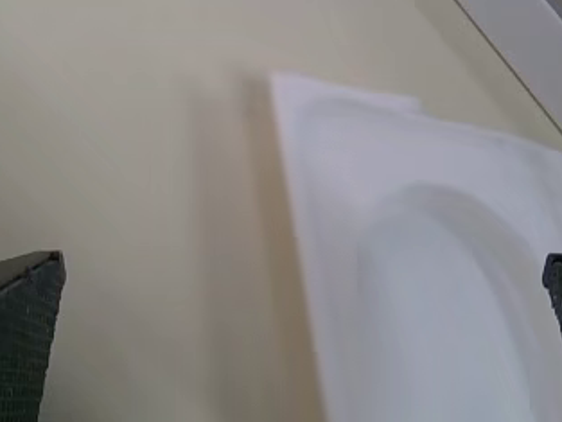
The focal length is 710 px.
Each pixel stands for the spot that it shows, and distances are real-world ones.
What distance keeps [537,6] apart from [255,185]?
0.388 ft

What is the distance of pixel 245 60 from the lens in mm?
173

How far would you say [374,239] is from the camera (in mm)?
157

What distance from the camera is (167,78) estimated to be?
0.158m

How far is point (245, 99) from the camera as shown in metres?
0.166

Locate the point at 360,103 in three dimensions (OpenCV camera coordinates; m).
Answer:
(0.020, -0.027, 0.178)

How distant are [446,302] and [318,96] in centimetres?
5.7

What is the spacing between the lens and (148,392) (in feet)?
0.398

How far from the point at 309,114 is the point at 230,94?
0.019 m

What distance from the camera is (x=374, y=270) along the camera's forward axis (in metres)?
0.153

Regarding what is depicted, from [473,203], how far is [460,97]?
0.052 m

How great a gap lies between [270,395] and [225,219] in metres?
0.037

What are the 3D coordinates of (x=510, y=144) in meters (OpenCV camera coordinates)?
(0.065, -0.019, 0.203)

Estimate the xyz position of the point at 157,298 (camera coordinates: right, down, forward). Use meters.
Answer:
(-0.023, 0.016, 0.131)

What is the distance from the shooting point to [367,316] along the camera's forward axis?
0.480 ft

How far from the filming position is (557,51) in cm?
21.9

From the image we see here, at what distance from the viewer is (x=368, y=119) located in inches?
6.92

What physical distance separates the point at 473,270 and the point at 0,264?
11.2 centimetres
